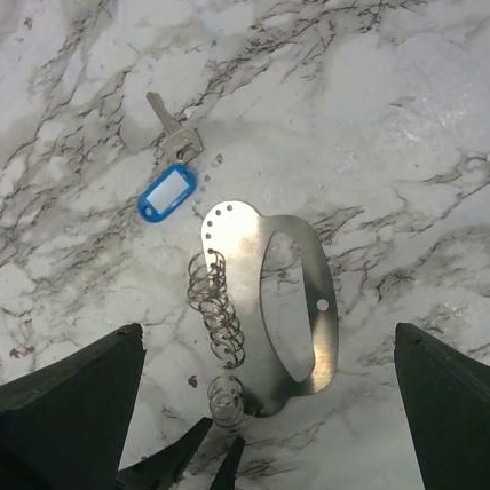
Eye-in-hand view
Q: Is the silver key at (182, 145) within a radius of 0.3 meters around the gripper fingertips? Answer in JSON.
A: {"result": true}
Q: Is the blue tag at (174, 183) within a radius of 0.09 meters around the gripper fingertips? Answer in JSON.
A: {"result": false}
